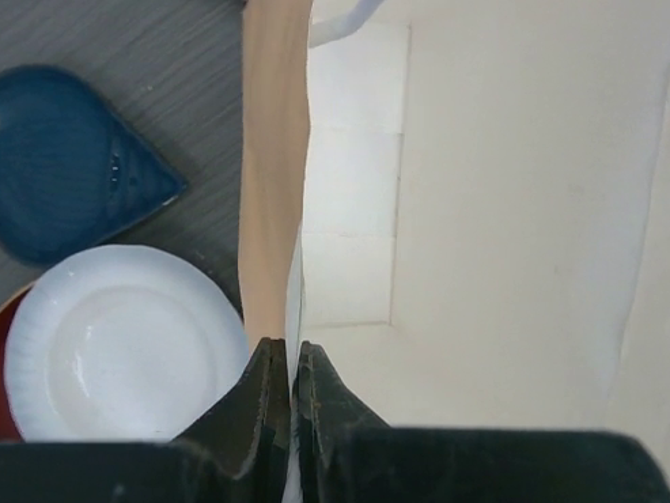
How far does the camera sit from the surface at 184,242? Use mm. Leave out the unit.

445

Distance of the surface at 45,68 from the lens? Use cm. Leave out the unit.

42.3

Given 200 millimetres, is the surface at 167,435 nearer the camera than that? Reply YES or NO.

NO

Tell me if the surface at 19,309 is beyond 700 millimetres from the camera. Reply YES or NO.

NO

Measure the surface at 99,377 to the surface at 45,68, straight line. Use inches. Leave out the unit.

10.1

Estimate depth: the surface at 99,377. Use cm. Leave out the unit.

43.1

